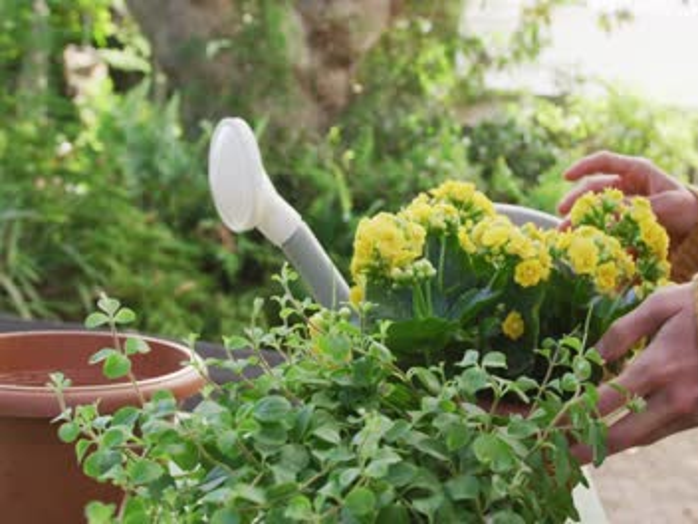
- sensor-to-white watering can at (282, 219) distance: 5 ft
